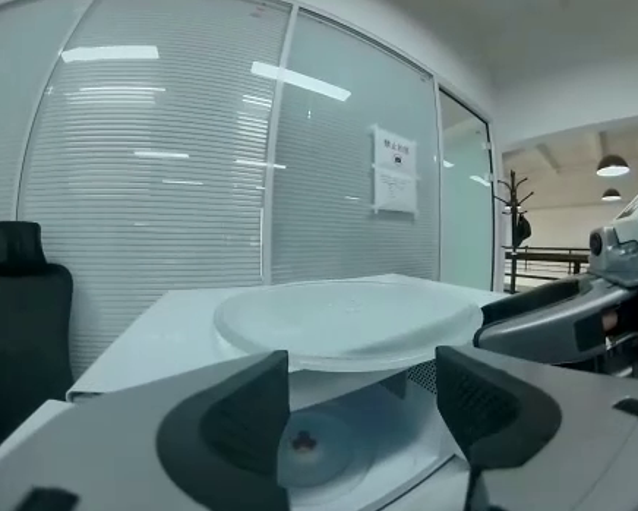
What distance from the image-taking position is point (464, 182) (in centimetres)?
141.7

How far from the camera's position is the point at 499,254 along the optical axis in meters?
1.602

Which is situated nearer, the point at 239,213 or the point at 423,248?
the point at 239,213

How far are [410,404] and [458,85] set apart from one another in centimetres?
217.0

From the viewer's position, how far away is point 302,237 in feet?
3.068

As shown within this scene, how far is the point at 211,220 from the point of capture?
0.795 metres

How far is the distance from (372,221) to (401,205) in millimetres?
220

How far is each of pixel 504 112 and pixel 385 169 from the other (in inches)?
71.56

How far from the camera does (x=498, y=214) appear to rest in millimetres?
1582

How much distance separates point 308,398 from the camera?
0.444ft

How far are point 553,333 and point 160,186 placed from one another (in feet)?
3.238

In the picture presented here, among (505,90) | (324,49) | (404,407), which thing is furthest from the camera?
(505,90)

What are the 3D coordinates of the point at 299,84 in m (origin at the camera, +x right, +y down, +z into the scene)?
(-0.121, -0.782, 0.866)

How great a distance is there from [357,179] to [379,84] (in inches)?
24.92

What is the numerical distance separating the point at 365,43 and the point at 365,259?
1.293 m

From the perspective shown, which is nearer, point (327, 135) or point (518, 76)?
point (327, 135)

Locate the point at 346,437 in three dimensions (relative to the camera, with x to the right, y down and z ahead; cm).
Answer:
(2.9, 26.8, 27.5)

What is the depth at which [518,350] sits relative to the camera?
8.8cm

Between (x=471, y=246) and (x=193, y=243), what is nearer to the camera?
(x=193, y=243)

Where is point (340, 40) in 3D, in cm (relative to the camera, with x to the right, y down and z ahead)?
(6.0, -118.7, 91.2)

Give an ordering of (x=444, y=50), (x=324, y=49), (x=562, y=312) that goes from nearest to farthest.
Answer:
(x=562, y=312) < (x=324, y=49) < (x=444, y=50)

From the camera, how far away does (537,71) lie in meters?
1.045

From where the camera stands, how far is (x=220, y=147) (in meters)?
0.781
